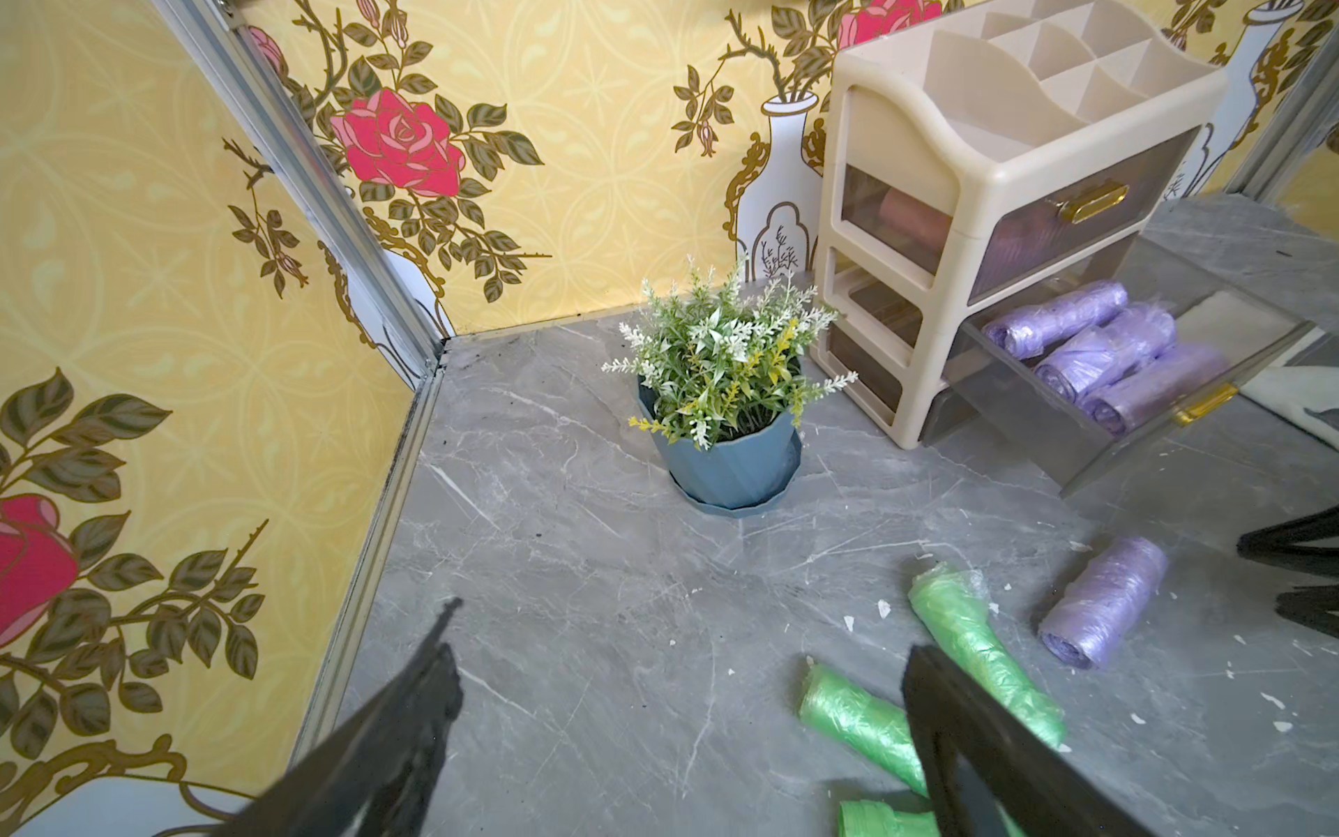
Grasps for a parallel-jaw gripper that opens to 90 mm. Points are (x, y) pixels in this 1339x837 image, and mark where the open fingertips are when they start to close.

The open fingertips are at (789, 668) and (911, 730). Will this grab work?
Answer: Yes

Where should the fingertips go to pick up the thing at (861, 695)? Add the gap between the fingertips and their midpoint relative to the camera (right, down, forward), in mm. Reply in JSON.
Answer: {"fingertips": [[842, 768], [865, 681]], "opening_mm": 54, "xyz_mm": [123, 202, 317]}

